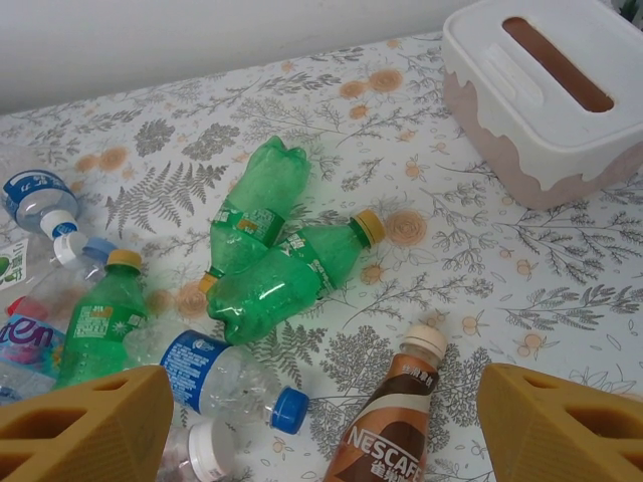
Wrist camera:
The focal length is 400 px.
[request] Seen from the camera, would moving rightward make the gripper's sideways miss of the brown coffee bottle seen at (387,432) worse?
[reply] no
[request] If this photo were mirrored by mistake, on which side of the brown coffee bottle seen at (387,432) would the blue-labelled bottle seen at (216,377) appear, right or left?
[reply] right
